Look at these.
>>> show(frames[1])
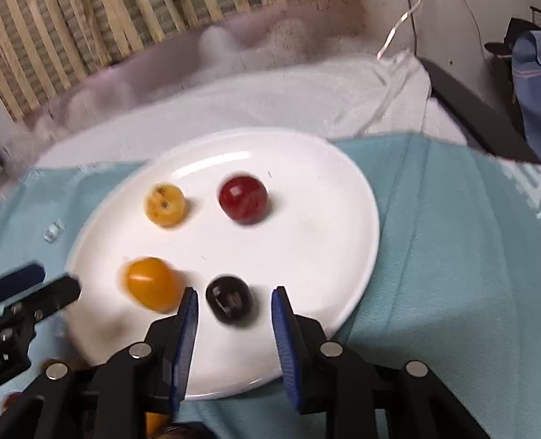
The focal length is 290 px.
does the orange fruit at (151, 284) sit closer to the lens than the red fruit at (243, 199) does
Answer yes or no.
Yes.

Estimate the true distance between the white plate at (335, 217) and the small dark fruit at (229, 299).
About 98 millimeters.

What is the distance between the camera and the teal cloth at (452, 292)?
About 142 millimeters.

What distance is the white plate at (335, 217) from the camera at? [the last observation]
About 210 millimeters.

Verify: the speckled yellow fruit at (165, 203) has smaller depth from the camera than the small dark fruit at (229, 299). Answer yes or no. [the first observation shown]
No.

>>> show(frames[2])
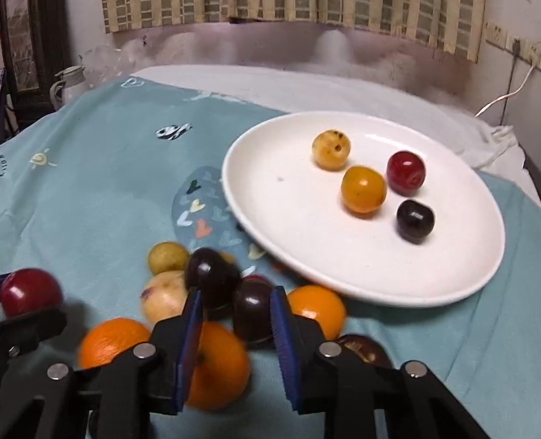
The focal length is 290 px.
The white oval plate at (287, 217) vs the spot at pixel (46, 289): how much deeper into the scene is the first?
About 109 millimeters.

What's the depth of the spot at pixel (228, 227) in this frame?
About 217 millimeters.

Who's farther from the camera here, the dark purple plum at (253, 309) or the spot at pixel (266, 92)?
The spot at pixel (266, 92).

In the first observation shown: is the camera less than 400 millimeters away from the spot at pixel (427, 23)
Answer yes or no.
No.

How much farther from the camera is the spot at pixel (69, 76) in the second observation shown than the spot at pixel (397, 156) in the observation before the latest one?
515 millimeters.

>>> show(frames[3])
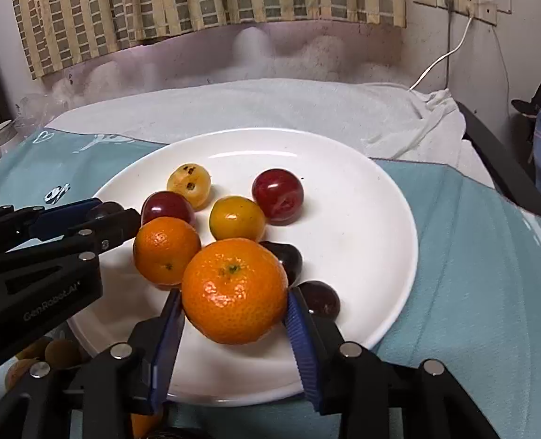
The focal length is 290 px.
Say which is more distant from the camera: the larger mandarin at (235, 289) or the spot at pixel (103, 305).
The spot at pixel (103, 305).

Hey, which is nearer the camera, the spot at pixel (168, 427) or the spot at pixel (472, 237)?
The spot at pixel (168, 427).

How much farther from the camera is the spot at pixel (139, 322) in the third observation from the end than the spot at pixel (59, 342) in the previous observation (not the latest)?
54 millimeters.

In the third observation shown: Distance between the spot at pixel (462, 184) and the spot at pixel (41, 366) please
About 300 millimeters.

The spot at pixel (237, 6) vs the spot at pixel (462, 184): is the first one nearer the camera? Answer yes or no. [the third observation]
No.

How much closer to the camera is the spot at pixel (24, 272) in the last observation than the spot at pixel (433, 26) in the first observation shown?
629 millimeters.

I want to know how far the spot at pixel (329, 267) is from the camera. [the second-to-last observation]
About 191 millimeters.

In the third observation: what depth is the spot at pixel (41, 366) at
About 54 millimeters.

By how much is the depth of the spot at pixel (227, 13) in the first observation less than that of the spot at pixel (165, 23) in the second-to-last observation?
238 millimeters.

